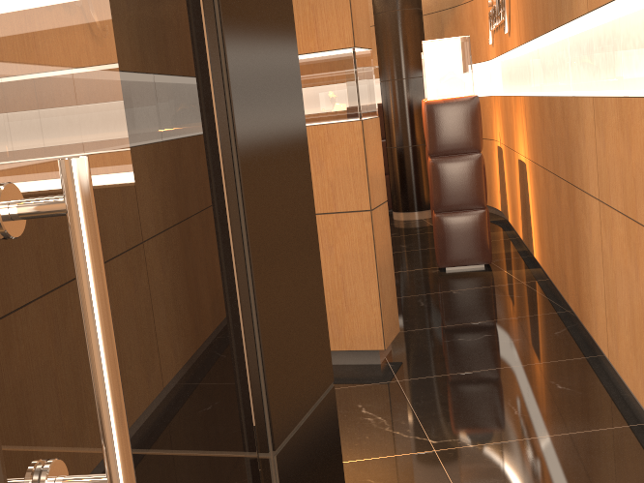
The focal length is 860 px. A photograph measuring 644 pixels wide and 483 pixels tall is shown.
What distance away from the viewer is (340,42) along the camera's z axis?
4793 mm

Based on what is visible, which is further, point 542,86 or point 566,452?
point 542,86

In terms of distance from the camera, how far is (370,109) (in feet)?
16.6

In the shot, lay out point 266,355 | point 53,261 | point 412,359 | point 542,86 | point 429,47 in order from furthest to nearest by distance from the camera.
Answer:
point 429,47 > point 542,86 > point 412,359 > point 266,355 > point 53,261

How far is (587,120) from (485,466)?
190 centimetres

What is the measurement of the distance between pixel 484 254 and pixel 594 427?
369 cm

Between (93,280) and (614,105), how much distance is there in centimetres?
349

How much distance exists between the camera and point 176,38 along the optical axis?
1.27 meters

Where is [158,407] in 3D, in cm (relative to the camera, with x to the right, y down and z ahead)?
(-20, 20, 104)

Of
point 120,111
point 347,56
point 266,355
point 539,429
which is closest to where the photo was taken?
point 120,111

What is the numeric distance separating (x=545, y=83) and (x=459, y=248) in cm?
207

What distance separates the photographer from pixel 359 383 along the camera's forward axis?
482cm

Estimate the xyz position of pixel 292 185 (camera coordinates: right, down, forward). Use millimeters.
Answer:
(-60, -115, 1749)

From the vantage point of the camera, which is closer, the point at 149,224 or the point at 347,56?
the point at 149,224

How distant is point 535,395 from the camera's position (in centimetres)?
435

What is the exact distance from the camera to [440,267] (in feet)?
24.8

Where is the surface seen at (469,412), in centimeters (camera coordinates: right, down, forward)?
(72, 84, 421)

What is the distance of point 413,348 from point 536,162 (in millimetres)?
2085

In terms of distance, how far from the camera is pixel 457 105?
7309 millimetres

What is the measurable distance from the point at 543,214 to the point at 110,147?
19.0 ft

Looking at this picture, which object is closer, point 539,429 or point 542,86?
point 539,429

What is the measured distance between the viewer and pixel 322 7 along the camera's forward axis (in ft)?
15.7

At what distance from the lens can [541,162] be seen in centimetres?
635
